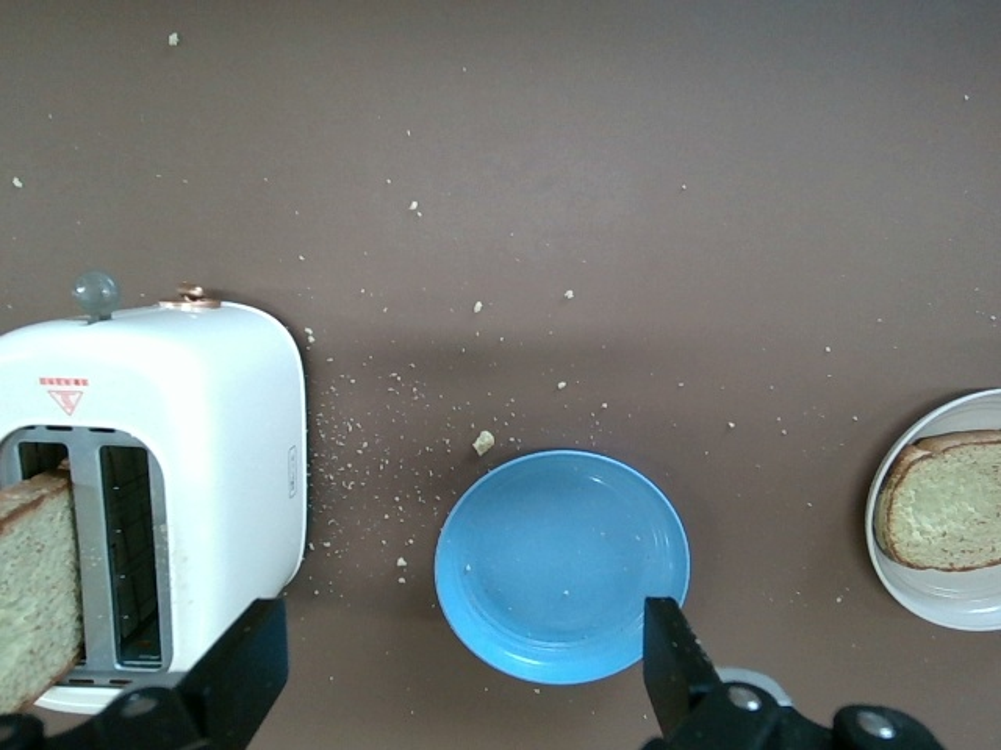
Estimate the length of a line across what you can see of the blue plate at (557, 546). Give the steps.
Actual size ≈ 19.7 cm
Edge pixels: (487, 661), (632, 469)
Apparent size = √((632 − 487)² + (661 − 469)²) = 241 px
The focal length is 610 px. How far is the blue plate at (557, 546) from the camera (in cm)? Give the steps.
Distance = focal length × actual size / apparent size = 610 × 19.7 / 241 = 49.9 cm
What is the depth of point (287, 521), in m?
0.433
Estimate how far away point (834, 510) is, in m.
0.488
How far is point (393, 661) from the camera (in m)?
0.513
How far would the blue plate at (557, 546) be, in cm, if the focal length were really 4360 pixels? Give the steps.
Distance = focal length × actual size / apparent size = 4360 × 19.7 / 241 = 356.4 cm
